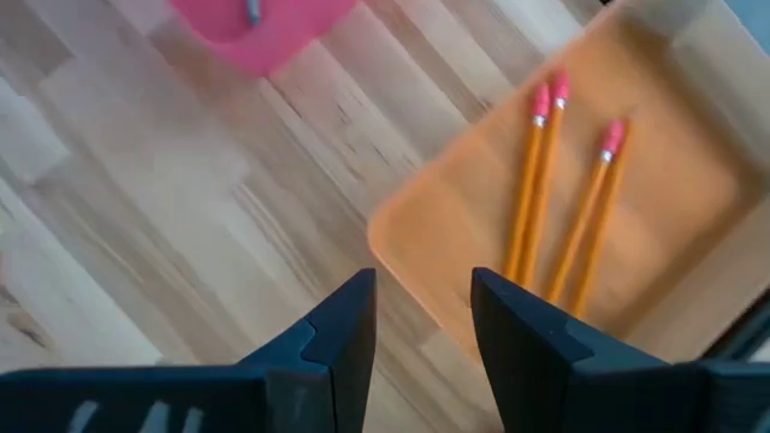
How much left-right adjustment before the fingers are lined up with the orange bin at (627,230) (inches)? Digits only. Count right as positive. 6.6
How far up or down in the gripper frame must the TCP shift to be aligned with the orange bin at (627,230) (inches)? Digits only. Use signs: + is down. 2.2
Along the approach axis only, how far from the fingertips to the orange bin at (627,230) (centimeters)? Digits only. 17.5
